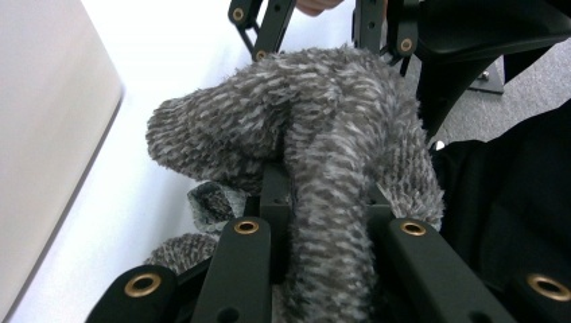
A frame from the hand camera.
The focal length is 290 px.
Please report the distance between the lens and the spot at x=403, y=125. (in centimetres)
Depth: 9.1 centimetres.
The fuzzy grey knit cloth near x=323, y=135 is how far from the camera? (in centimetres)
7.9 centimetres from the camera.
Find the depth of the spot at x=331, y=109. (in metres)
I'd say 0.081 metres.
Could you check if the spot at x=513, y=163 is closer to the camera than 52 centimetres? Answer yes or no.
yes
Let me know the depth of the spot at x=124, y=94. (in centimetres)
Roughly 28.8 centimetres.
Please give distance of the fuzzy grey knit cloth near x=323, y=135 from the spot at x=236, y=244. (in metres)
Looks like 0.036 metres.
